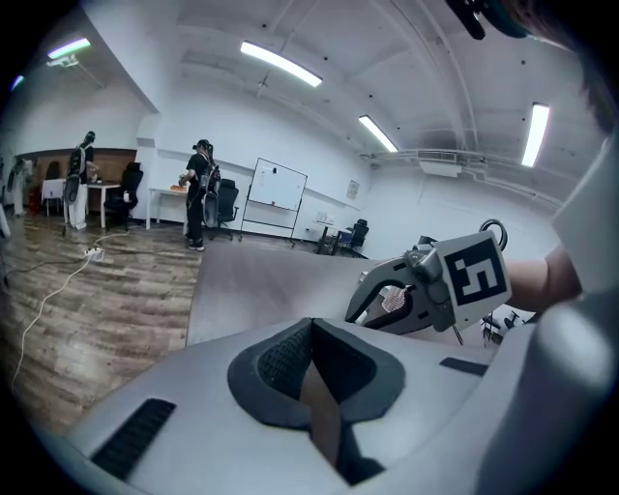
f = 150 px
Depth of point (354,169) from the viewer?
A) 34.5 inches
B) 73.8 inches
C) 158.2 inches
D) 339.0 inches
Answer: C) 158.2 inches
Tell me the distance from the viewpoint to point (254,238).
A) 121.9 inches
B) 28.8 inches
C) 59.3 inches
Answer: A) 121.9 inches
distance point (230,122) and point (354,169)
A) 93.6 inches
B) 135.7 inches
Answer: B) 135.7 inches
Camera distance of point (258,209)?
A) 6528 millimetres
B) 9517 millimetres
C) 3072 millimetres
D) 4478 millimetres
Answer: C) 3072 millimetres
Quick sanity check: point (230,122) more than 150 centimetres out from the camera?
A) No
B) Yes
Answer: B) Yes
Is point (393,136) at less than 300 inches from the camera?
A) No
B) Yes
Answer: B) Yes
